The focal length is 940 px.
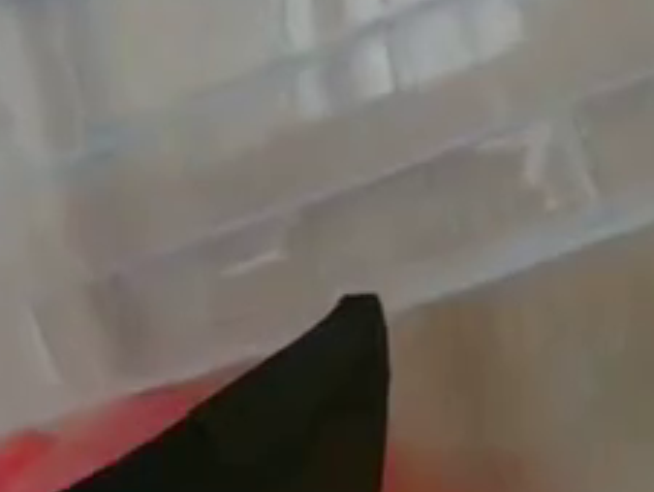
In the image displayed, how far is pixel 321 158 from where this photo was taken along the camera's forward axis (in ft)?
0.396

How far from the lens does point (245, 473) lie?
0.225 feet

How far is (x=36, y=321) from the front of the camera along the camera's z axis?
5.42 inches

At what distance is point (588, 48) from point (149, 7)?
56 millimetres

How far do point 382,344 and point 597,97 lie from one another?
0.131 ft

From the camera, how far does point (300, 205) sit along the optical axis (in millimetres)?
123

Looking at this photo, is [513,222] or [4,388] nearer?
[513,222]

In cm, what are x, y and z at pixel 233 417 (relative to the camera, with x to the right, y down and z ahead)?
(-0.7, 1.4, 7.8)

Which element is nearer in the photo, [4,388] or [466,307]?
[466,307]

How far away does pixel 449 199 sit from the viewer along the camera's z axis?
11.7 centimetres

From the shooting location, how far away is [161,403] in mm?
135

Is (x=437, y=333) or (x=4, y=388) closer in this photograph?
(x=437, y=333)

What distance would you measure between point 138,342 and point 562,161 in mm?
62

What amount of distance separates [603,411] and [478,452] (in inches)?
0.67

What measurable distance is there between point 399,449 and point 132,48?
0.207ft

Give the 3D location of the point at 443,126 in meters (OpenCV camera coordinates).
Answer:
(0.015, -0.015, 0.115)

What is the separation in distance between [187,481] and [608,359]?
2.55 inches

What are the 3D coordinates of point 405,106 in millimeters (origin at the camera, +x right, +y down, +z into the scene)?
(10, -17, 116)

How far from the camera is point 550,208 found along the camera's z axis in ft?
0.371

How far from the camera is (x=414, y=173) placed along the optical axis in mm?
117

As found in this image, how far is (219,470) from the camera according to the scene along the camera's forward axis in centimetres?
6.9
